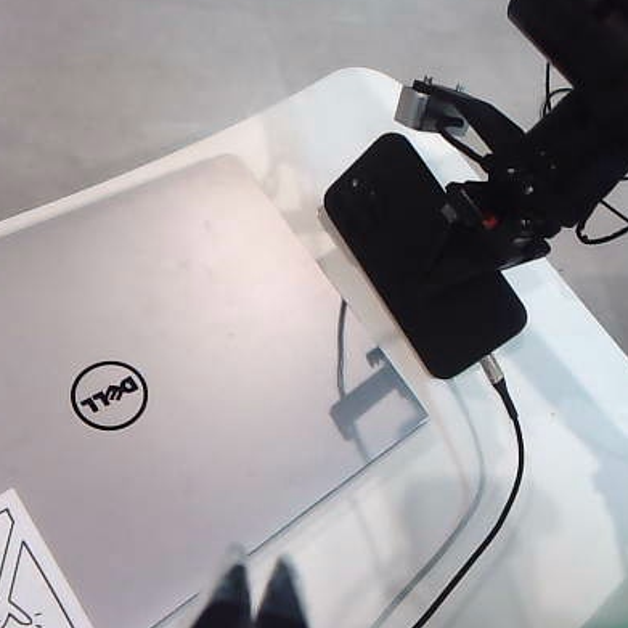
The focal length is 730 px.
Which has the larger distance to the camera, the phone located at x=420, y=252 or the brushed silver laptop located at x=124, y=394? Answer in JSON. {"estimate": "phone"}
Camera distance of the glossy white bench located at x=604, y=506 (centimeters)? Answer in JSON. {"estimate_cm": 50.1}
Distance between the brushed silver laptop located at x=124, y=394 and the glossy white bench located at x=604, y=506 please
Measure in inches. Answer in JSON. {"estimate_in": 12.9}
